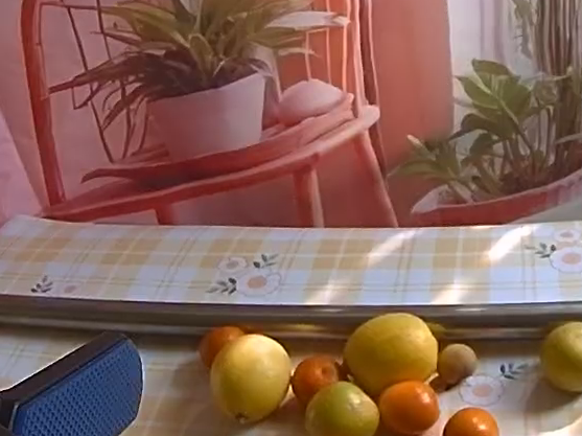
width of the lemon seen at [392, 350] in scene: 6.2 cm.
the lemon seen at [392, 350] z-depth: 50.9 cm.
